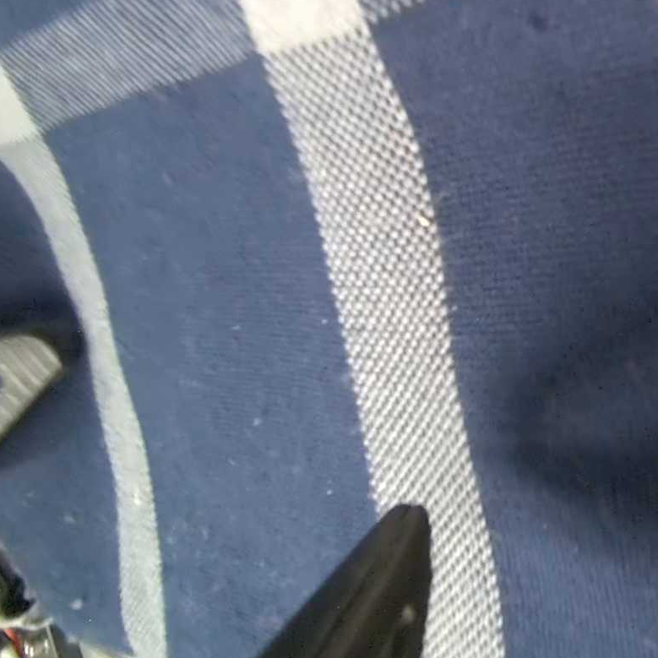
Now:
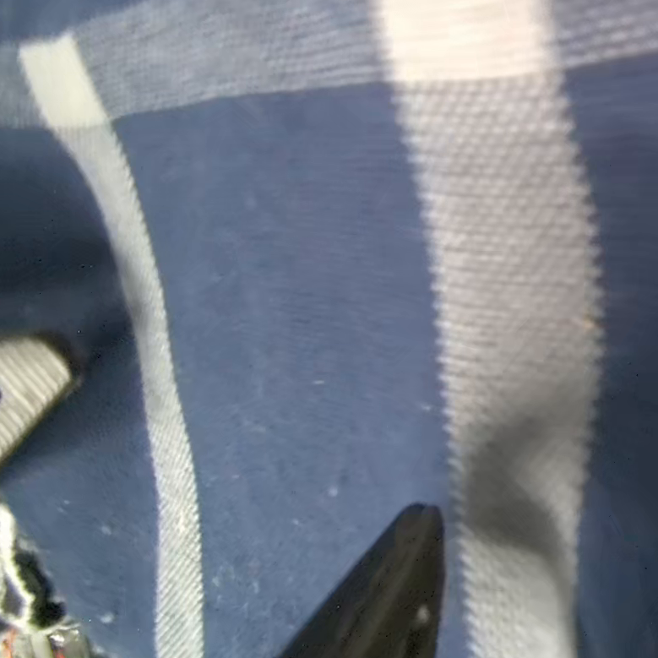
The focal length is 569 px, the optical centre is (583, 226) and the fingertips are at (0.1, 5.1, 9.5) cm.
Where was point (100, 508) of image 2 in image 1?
[62, 498]
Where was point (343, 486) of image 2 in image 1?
[265, 417]
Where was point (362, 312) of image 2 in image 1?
[263, 258]
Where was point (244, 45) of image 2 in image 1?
[145, 44]
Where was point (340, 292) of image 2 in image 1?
[245, 245]
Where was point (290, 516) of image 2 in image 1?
[227, 458]
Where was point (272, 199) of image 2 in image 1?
[183, 175]
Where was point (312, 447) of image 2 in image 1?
[237, 389]
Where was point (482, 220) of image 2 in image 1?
[335, 155]
